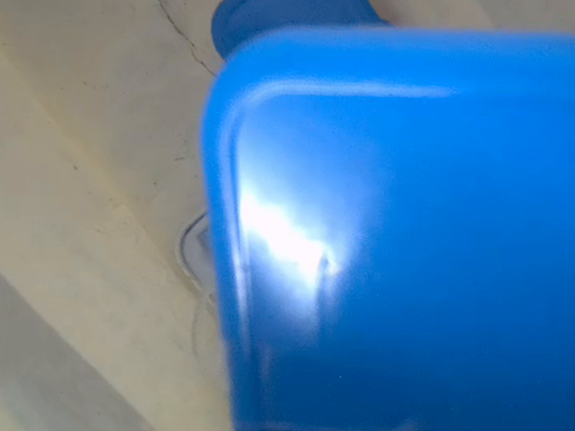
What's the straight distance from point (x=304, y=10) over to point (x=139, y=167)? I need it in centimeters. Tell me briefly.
roughly 8.7 centimetres
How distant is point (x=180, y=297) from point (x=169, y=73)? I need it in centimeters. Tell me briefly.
approx 7.8 centimetres
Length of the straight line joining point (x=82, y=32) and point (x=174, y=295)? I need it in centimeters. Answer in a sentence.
My estimate is 9.6 centimetres.
